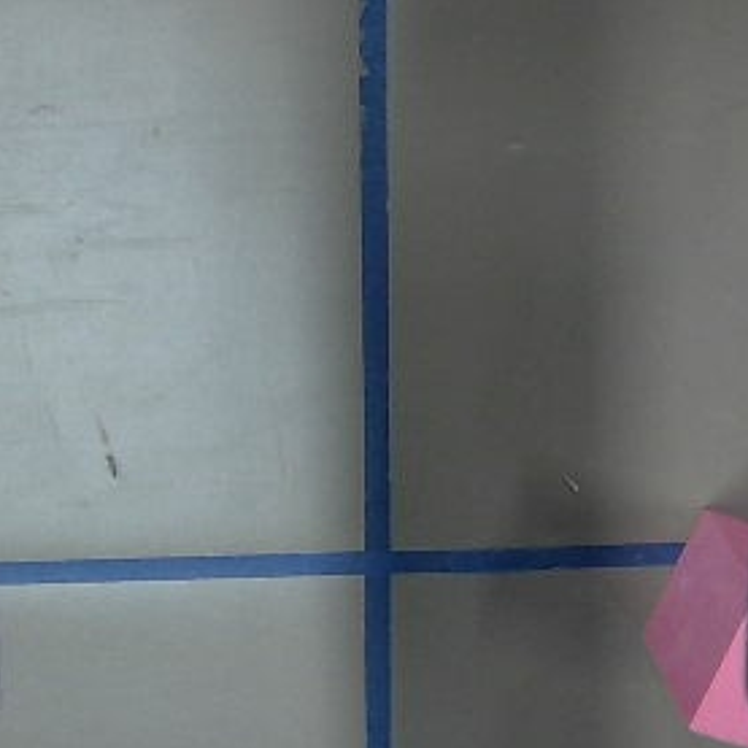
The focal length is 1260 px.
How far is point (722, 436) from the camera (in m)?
0.478
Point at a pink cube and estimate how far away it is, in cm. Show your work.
Location: (698, 633)
Edge pixels: (698, 520), (714, 735)
Span in pixels = √((714 - 698)² + (735 - 520)²) = 216 px
Real span ≈ 7.9 cm
Distance from the camera = focal length · real span / span in pixels = 1260 · 7.9 / 216 = 46.1 cm
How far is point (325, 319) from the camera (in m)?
0.467
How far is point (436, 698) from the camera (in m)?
0.508
